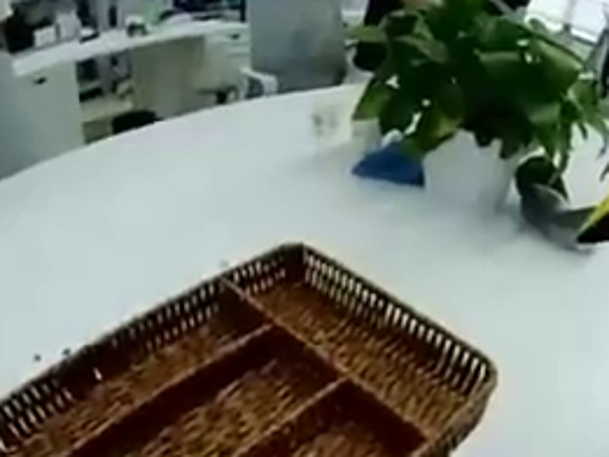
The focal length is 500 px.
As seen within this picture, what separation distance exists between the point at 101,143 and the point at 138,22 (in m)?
1.985

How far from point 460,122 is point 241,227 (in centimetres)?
31.0

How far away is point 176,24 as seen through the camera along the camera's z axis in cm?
274.4

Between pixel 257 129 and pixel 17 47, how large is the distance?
3334 mm

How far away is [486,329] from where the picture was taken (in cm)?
47.3

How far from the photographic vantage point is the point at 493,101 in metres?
0.557

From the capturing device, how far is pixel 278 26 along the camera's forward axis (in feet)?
6.399

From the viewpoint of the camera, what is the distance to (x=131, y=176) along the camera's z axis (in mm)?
785

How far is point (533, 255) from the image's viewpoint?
0.612 metres

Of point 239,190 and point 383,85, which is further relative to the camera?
point 239,190

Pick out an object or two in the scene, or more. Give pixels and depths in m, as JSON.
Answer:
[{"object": "potted green plant", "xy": [481, 66], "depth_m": 0.544}, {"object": "woven wicker tray", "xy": [61, 397], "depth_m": 0.354}, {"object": "round white table", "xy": [15, 229], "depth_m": 0.652}]

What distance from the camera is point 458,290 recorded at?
0.528 m

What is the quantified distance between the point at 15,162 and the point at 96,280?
549 mm

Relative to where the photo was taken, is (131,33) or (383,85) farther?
(131,33)

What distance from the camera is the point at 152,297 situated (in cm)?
50.2

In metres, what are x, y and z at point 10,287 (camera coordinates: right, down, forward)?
(-0.358, 0.043, 0.524)

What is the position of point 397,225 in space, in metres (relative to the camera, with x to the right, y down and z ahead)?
(0.123, -0.006, 0.651)

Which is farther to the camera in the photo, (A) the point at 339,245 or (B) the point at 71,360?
(A) the point at 339,245
